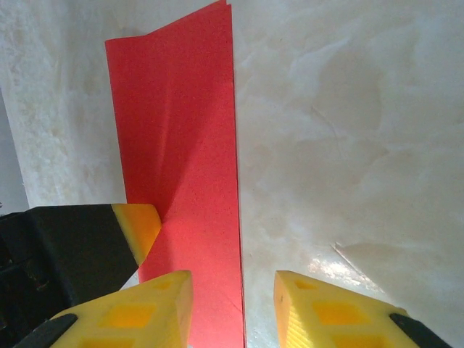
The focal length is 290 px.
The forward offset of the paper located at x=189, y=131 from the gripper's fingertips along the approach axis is 7.3 cm.
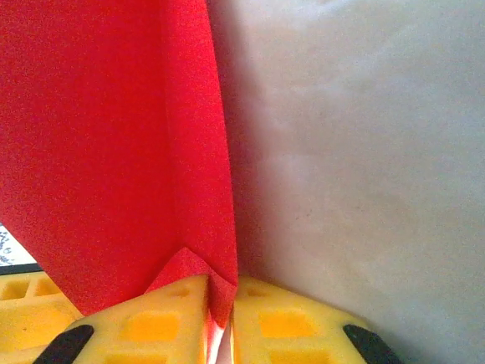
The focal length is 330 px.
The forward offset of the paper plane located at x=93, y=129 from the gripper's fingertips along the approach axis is 1.6 cm.
